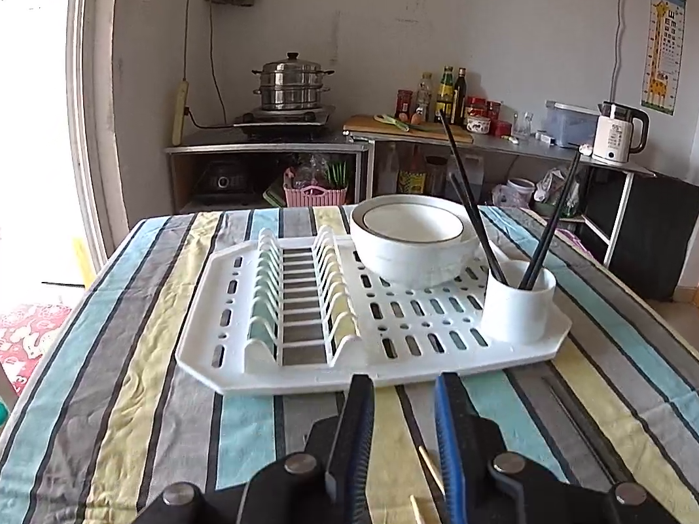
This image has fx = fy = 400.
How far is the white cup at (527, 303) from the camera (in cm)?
40.0
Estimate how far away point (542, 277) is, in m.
0.403
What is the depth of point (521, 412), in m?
0.321
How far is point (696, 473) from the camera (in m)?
0.251
